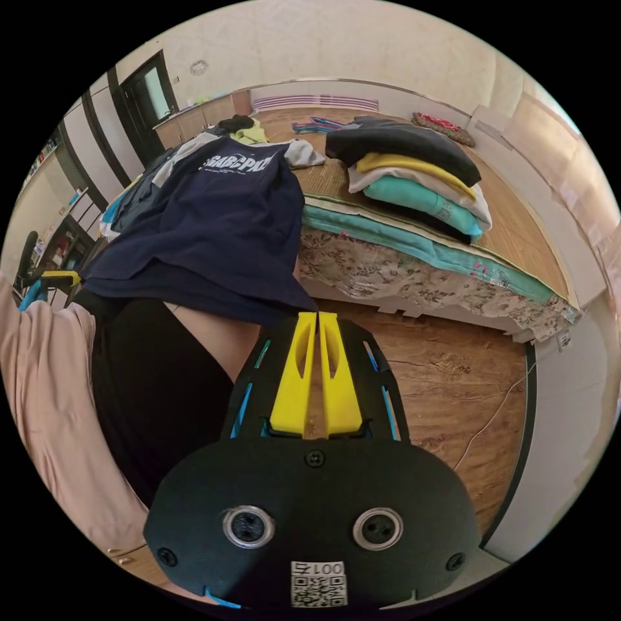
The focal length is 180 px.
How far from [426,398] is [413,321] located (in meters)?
0.36

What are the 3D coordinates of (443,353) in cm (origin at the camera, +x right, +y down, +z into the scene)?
(62.4, 17.9, 71.8)

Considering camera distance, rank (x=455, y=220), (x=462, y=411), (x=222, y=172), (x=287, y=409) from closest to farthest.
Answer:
1. (x=287, y=409)
2. (x=455, y=220)
3. (x=222, y=172)
4. (x=462, y=411)

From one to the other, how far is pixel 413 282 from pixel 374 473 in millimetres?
507

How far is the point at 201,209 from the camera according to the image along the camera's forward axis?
0.982ft

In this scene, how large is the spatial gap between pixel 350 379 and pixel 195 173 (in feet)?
2.06

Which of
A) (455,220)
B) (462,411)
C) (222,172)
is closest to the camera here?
(455,220)

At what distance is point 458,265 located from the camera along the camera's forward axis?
0.33 metres

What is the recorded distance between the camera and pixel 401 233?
31.7 cm

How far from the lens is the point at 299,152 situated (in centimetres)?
35.6

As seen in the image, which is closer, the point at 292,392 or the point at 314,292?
the point at 292,392

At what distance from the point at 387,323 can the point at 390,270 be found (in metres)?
0.43

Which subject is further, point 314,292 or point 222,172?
point 314,292

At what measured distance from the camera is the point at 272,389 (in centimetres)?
7.0

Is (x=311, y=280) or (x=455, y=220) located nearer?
(x=455, y=220)

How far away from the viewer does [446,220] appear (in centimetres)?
27.4

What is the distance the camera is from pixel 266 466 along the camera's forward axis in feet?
0.14

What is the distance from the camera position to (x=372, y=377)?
0.07m

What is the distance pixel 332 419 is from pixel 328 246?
1.292 ft

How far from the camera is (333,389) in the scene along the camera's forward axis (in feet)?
0.23

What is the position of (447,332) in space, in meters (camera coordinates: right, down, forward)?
(0.673, 0.082, 0.752)

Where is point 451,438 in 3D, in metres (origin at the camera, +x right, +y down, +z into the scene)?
(0.650, 0.570, 0.571)

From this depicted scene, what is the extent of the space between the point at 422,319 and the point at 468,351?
325mm
